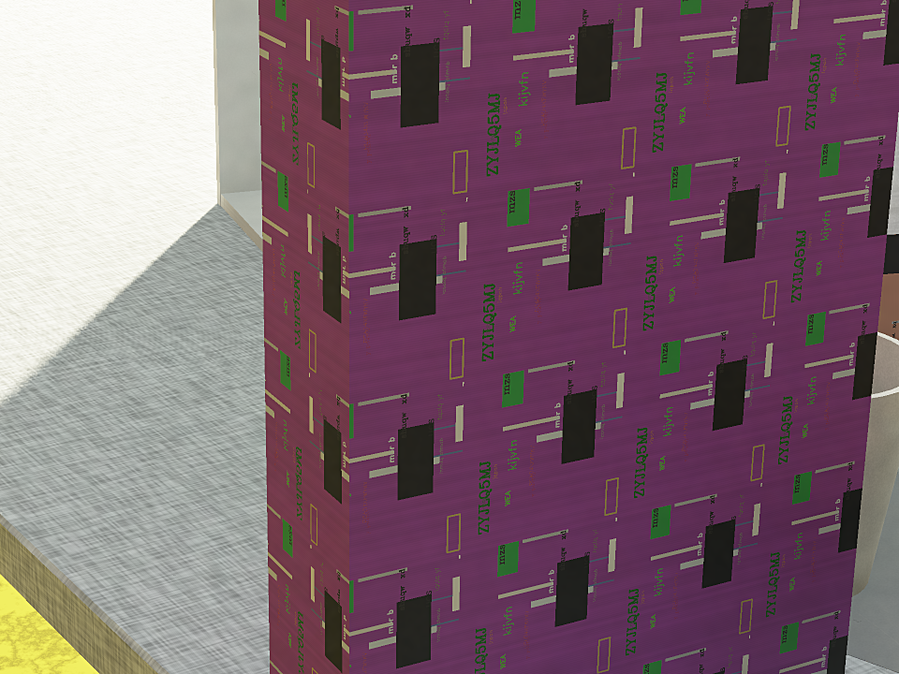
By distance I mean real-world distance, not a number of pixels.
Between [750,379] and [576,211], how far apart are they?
96 millimetres

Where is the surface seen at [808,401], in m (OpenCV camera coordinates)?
(0.119, 0.021, 0.688)

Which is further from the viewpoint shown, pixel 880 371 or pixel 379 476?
pixel 880 371

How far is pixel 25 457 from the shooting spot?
0.926 meters

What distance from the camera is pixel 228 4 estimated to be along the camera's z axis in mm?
1231

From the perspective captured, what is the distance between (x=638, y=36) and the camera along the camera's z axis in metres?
0.607

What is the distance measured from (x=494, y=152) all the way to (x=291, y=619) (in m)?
0.172

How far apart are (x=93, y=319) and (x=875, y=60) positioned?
0.545m

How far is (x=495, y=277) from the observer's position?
0.610 meters

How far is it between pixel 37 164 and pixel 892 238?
66.1cm

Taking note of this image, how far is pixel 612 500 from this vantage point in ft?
2.166

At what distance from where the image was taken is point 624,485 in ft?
2.167

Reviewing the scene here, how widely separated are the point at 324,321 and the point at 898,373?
300 millimetres

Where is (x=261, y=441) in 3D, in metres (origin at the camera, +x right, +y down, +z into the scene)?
(-0.085, 0.047, 0.946)

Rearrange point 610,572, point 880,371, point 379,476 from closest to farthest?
1. point 379,476
2. point 610,572
3. point 880,371

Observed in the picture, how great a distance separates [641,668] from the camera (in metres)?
0.690

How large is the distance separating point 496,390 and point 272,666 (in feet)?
0.441

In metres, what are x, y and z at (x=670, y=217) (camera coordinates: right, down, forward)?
(0.067, -0.036, 0.634)

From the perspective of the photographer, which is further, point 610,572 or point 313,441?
point 610,572

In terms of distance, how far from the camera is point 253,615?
79.4cm

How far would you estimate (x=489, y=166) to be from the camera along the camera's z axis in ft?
1.957

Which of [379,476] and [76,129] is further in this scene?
[76,129]

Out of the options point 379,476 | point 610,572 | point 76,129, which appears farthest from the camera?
point 76,129
